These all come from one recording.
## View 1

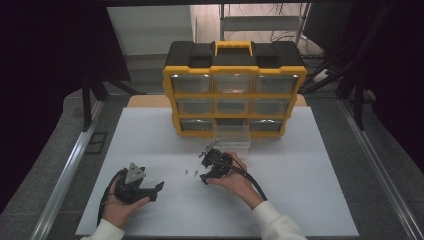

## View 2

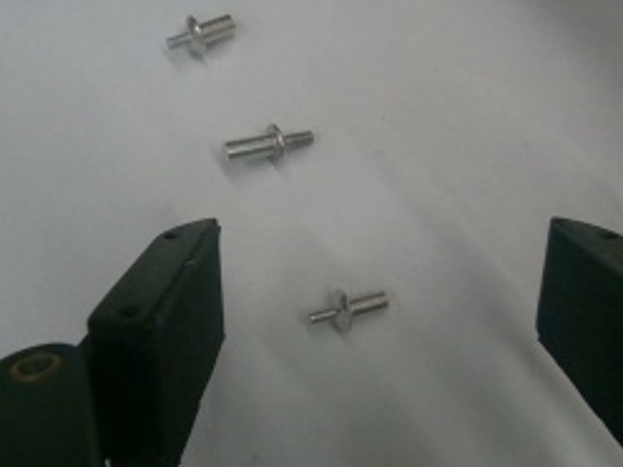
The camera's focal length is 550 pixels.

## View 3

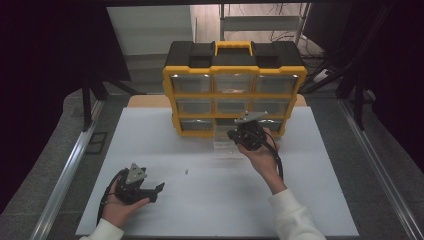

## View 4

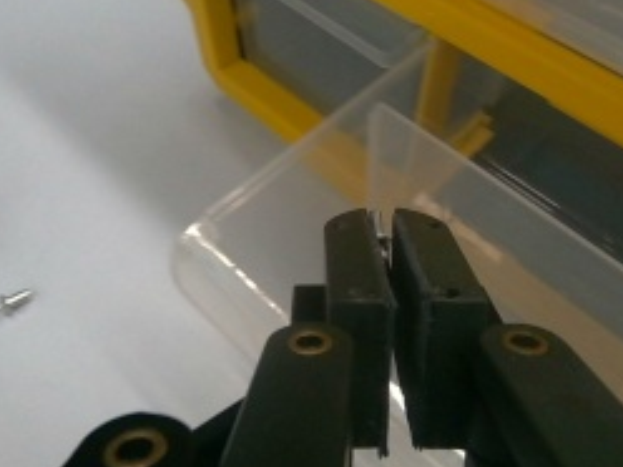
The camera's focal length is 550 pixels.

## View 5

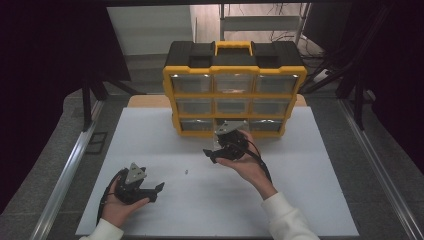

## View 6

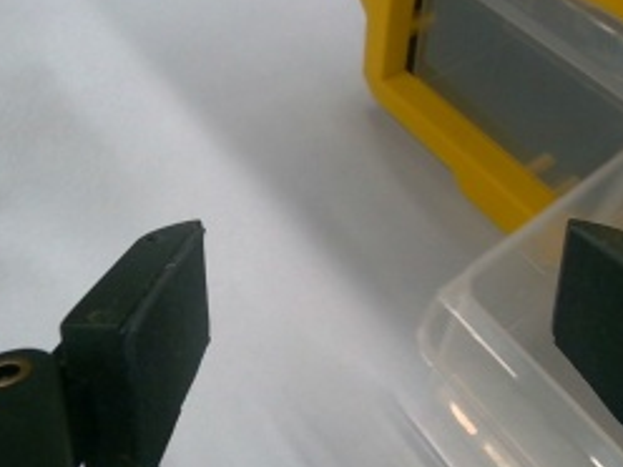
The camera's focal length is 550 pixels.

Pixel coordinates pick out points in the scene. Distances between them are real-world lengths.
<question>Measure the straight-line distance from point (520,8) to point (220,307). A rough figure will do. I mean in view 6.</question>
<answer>16 centimetres</answer>
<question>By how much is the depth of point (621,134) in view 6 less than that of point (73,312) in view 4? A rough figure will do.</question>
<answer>6 centimetres</answer>
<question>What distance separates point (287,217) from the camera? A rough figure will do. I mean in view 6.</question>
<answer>25 centimetres</answer>
